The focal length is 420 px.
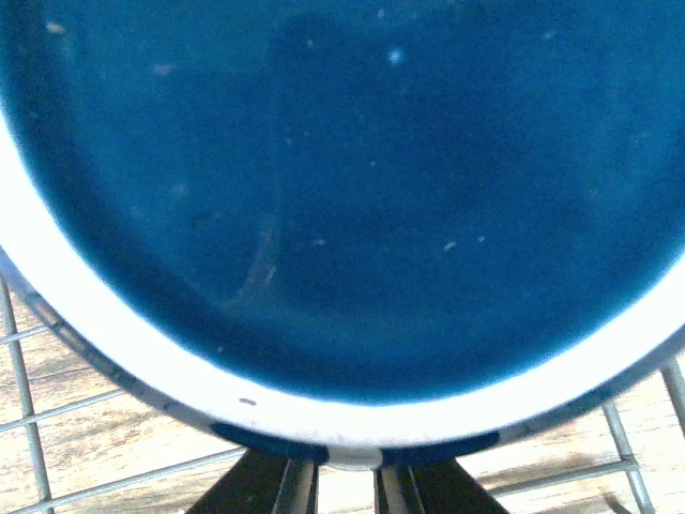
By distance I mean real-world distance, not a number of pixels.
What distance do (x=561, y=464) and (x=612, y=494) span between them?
0.059ft

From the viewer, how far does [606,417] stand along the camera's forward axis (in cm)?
13.8

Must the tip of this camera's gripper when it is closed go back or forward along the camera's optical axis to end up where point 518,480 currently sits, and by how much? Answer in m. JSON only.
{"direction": "forward", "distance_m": 0.049}

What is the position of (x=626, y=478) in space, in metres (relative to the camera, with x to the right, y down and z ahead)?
(0.096, 0.074, 0.139)

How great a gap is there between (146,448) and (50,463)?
4.4 centimetres

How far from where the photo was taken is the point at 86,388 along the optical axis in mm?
170

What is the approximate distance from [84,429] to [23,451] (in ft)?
0.099

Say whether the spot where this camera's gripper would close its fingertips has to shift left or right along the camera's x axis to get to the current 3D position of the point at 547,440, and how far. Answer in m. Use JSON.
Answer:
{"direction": "right", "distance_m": 0.070}

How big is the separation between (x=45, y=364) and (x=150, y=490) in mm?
69

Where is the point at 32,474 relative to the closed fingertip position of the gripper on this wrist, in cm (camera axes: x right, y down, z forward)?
(-13.0, 5.6, 7.7)

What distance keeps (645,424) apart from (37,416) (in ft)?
0.755

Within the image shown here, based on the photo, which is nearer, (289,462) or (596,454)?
(289,462)

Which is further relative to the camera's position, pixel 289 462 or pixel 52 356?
pixel 52 356

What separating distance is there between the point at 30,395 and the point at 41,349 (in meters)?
0.020

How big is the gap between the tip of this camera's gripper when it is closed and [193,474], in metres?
0.102

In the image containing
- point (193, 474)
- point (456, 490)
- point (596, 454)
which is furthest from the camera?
point (193, 474)

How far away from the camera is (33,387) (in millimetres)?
174

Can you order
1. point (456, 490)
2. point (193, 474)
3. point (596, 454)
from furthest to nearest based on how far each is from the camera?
1. point (193, 474)
2. point (596, 454)
3. point (456, 490)

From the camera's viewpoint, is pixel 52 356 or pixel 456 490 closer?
pixel 456 490

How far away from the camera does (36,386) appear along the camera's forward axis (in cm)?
17.4

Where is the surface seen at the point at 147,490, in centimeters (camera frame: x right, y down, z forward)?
(-7.7, 9.3, 16.4)

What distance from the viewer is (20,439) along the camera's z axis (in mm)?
174

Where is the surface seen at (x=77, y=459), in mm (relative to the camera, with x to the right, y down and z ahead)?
(-108, 83, 169)

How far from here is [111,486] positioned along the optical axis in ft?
0.540

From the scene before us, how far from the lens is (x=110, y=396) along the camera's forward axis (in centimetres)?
16.3

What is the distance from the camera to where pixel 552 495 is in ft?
0.466

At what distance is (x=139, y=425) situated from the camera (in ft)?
0.544
